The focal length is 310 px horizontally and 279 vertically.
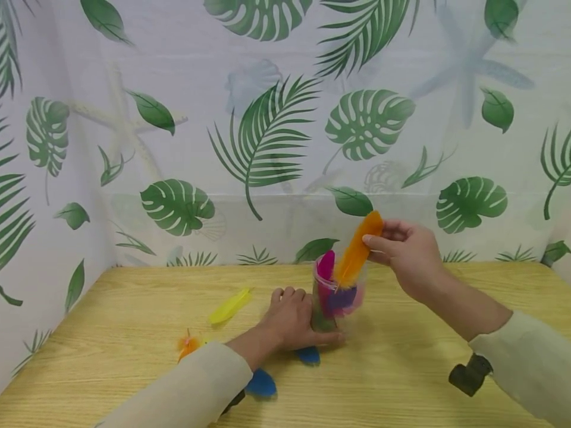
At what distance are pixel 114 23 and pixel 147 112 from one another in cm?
13.9

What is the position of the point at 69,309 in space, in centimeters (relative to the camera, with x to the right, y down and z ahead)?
(-41.0, 20.2, 59.6)

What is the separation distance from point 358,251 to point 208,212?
13.47 inches

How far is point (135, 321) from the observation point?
1.892ft

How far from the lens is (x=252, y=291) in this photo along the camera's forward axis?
0.626 meters

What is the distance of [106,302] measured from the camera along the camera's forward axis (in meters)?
0.618

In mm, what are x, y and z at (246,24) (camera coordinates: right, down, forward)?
(-57, -309, 453)

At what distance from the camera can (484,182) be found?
1.928 feet

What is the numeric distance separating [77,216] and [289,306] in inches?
17.34

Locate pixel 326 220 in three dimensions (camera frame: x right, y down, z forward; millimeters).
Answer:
(85, 15, 631)

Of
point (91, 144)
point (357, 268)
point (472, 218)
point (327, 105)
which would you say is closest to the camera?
point (357, 268)

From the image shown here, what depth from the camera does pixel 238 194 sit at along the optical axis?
23.76 inches

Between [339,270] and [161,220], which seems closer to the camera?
[339,270]

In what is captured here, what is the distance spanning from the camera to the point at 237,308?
0.587 metres

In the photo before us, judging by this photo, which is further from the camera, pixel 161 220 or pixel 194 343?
pixel 161 220

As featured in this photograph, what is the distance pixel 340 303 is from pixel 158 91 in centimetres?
48.7

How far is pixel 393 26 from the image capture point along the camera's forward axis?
44.6cm

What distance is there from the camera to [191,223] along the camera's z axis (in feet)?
2.155

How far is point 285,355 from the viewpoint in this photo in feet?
1.634

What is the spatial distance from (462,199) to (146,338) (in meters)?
0.660

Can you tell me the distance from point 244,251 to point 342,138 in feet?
1.131

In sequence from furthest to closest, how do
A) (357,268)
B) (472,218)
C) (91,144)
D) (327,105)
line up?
(472,218), (91,144), (327,105), (357,268)

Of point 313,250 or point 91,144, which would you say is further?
point 313,250
